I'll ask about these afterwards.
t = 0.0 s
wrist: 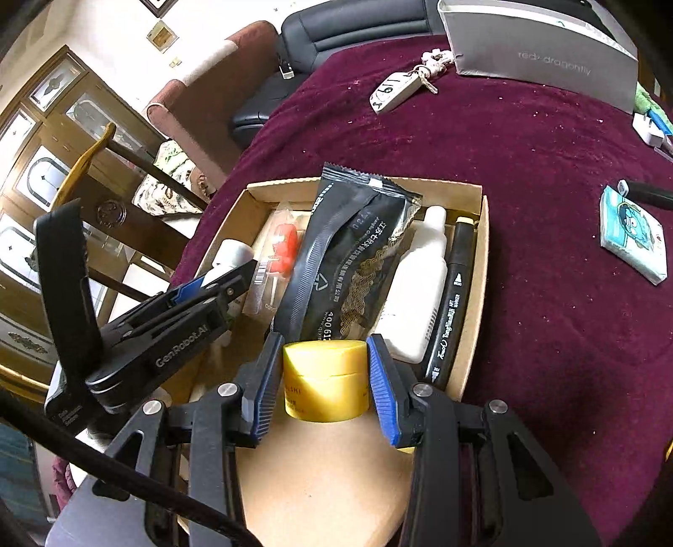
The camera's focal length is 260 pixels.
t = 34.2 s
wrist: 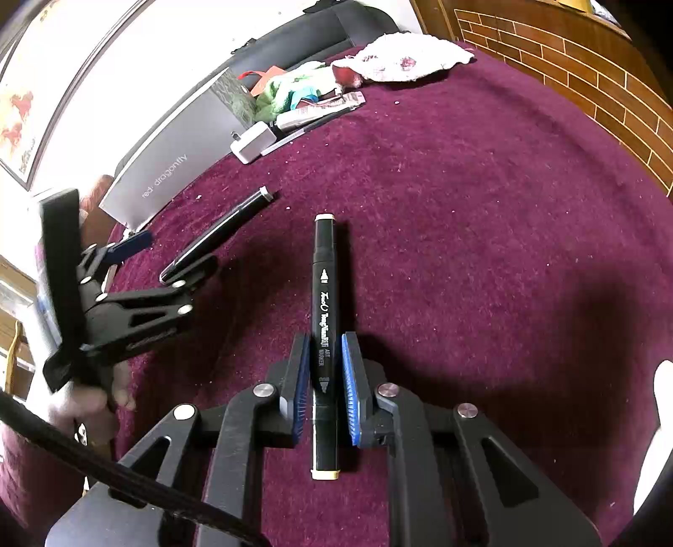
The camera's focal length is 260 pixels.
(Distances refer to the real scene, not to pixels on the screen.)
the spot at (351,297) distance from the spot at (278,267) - 60 mm
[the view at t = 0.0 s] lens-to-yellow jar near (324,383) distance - 96 mm
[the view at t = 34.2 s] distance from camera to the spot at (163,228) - 318 mm
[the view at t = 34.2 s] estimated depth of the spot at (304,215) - 187 mm
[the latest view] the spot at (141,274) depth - 296 mm
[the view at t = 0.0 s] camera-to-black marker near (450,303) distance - 127 mm
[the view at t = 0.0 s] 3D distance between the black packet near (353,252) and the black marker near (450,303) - 60 mm
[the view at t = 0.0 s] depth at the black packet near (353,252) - 136 mm
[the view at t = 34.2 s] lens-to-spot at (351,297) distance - 139 mm
